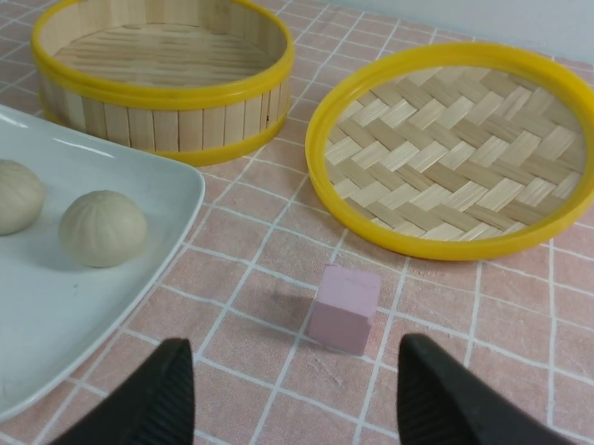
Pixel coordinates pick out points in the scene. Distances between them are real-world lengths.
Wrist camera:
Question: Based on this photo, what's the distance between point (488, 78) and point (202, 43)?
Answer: approximately 278 mm

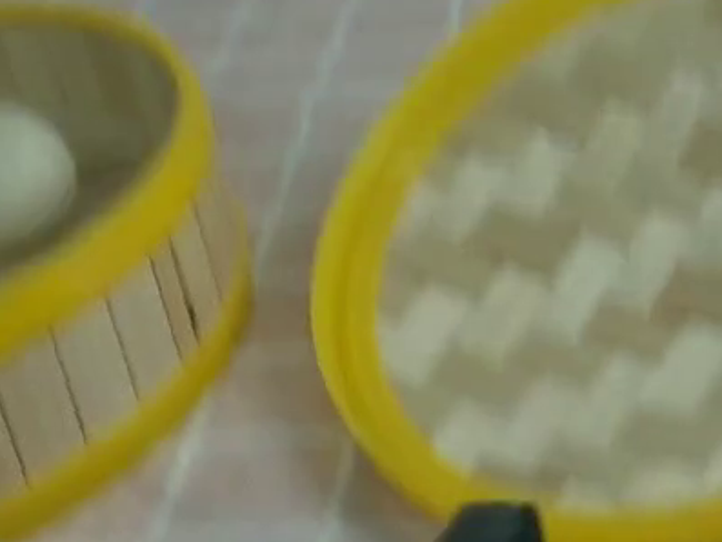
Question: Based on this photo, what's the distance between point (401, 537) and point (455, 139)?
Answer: approximately 150 mm

